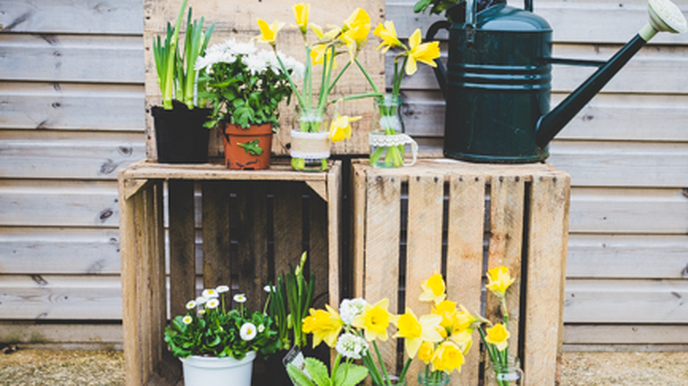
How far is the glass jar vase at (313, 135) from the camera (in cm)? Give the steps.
Edges: (310, 109), (310, 171)
Physical span ~ 19.9 cm
Apparent span = 171 - 109 = 62 px
Focal length ~ 660 px
Depth = focal length * physical span / apparent span = 660 * 19.9 / 62 = 211.8 cm
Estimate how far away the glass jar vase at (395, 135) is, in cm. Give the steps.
Edges: (393, 94), (393, 168)
Physical span ~ 24.8 cm
Apparent span = 168 - 94 = 74 px
Depth = focal length * physical span / apparent span = 660 * 24.8 / 74 = 221.2 cm
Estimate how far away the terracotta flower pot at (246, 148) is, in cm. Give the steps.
Edges: (222, 134), (272, 134)
Physical span ~ 16.0 cm
Apparent span = 272 - 222 = 50 px
Depth = focal length * physical span / apparent span = 660 * 16.0 / 50 = 211.2 cm
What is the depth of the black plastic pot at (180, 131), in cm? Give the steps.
Edges: (178, 100), (178, 163)
Physical span ~ 20.3 cm
Apparent span = 163 - 100 = 63 px
Depth = focal length * physical span / apparent span = 660 * 20.3 / 63 = 212.7 cm
